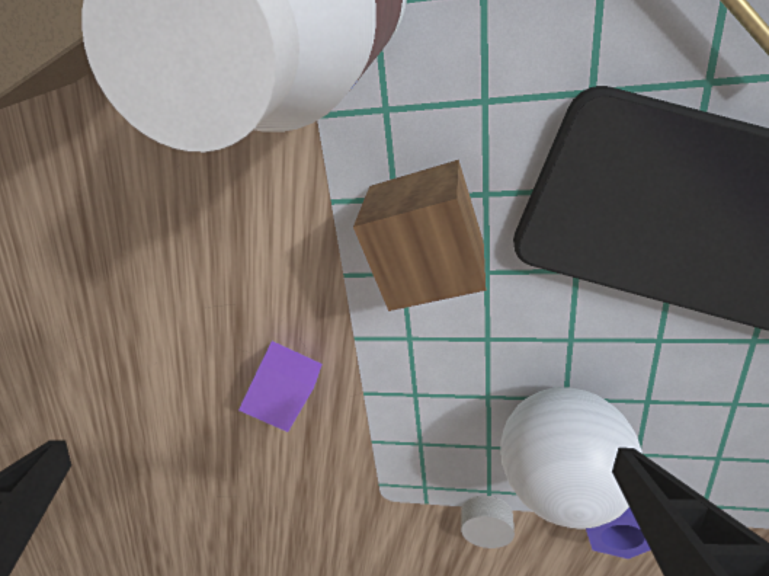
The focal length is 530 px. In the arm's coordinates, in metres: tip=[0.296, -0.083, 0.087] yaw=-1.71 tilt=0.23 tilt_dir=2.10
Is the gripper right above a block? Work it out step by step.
Block: at (422, 237)
Going straight down, the gripper lands at: (396, 244)
Gap right in the image ≈ 0.008 m
Gap up in the image ≈ 0.004 m
Image right, in the arm's axes = (cos(yaw), sin(yaw)) = (cos(-1.71), sin(-1.71)) = (-0.139, -0.990)
Image up, in the arm's axes = (-sin(yaw), cos(yaw)) = (0.990, -0.139)
Move = gap right * image right + gap up * image up = 0.008 * (-0.139, -0.990) + 0.004 * (0.990, -0.139) = (0.003, -0.008) m
New position = tip + move = (0.296, -0.083) + (0.003, -0.008) = (0.299, -0.091) m
Length of the move = sqrt(0.003^2 + (-0.008)^2) = 0.009 m
Lined up (within 0.02 m)? 0.009 < 0.02, so yes
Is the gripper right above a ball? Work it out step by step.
Ball: at (567, 456)
Going straight down, the gripper lands at: (396, 244)
Gap right in the image ≈ 0.073 m
Gap up in the image ≈ -0.079 m
Image right, in the arm's axes = (cos(yaw), sin(yaw)) = (cos(-1.71), sin(-1.71)) = (-0.139, -0.990)
Image up, in the arm's axes = (-sin(yaw), cos(yaw)) = (0.990, -0.139)
Move = gap right * image right + gap up * image up = 0.073 * (-0.139, -0.990) + (-0.079) * (0.990, -0.139) = (-0.088, -0.061) m
New position = tip + move = (0.296, -0.083) + (-0.088, -0.061) = (0.208, -0.144) m
Length of the move = sqrt((-0.088)^2 + (-0.061)^2) = 0.107 m
Lined up (within 0.02 m)? 0.107 >= 0.02, so no
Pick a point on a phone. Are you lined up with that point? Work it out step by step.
Phone: at (654, 204)
Going straight down, the gripper lands at: (396, 244)
Gap right in the image ≈ 0.088 m
Gap up in the image ≈ 0.011 m
Image right, in the arm's axes = (cos(yaw), sin(yaw)) = (cos(-1.71), sin(-1.71)) = (-0.139, -0.990)
Image up, in the arm's axes = (-sin(yaw), cos(yaw)) = (0.990, -0.139)
Move = gap right * image right + gap up * image up = 0.088 * (-0.139, -0.990) + 0.011 * (0.990, -0.139) = (-0.001, -0.089) m
New position = tip + move = (0.296, -0.083) + (-0.001, -0.089) = (0.295, -0.172) m
Length of the move = sqrt((-0.001)^2 + (-0.089)^2) = 0.089 m
Lined up (within 0.02 m)? 0.089 >= 0.02, so no
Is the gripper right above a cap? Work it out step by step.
Cap: at (487, 522)
Going straight down, the gripper lands at: (396, 244)
Gap right in the image ≈ 0.058 m
Gap up in the image ≈ -0.178 m
Image right, in the arm's axes = (cos(yaw), sin(yaw)) = (cos(-1.71), sin(-1.71)) = (-0.139, -0.990)
Image up, in the arm's axes = (-sin(yaw), cos(yaw)) = (0.990, -0.139)
Move = gap right * image right + gap up * image up = 0.058 * (-0.139, -0.990) + (-0.178) * (0.990, -0.139) = (-0.184, -0.033) m
New position = tip + move = (0.296, -0.083) + (-0.184, -0.033) = (0.112, -0.116) m
Length of the move = sqrt((-0.184)^2 + (-0.033)^2) = 0.187 m
Lined up (within 0.02 m)? 0.187 >= 0.02, so no
